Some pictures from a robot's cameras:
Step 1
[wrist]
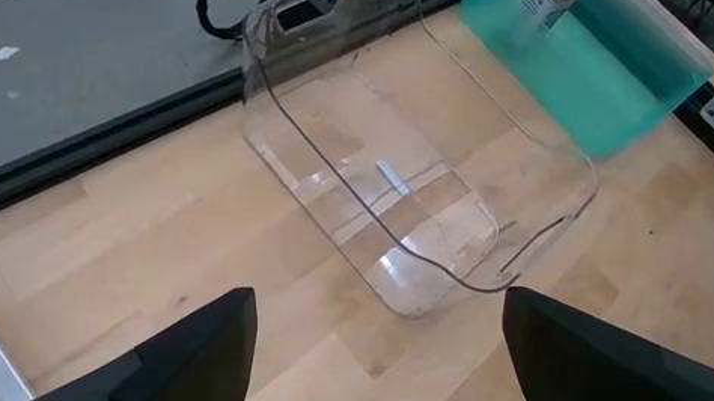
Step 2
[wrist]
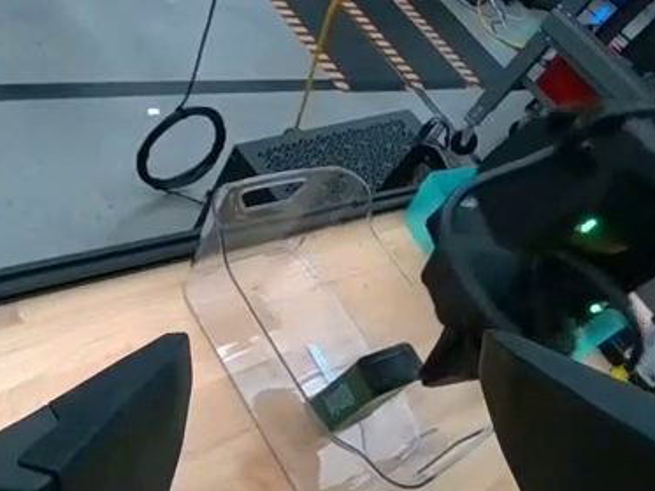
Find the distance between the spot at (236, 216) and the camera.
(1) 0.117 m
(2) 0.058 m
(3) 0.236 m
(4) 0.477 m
4
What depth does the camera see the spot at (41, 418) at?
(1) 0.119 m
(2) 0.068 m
2
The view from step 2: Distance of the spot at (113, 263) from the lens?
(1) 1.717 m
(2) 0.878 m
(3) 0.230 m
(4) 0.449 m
4
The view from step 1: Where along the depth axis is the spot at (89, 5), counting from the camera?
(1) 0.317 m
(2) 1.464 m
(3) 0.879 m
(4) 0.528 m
2
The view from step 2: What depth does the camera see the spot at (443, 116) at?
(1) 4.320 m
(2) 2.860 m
2
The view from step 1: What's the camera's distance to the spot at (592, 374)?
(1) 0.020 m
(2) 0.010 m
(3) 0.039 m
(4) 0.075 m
4
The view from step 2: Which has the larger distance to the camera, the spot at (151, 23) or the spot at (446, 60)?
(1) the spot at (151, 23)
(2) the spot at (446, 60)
2
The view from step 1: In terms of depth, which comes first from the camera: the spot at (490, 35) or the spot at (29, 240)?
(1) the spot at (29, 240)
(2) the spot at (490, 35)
1
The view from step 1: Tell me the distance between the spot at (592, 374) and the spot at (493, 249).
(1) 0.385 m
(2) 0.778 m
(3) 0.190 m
1
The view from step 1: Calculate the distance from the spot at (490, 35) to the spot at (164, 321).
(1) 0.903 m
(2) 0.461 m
2
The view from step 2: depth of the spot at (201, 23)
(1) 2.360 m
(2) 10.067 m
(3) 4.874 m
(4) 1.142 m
1
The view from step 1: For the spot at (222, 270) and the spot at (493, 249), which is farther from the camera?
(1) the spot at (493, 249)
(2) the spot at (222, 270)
1
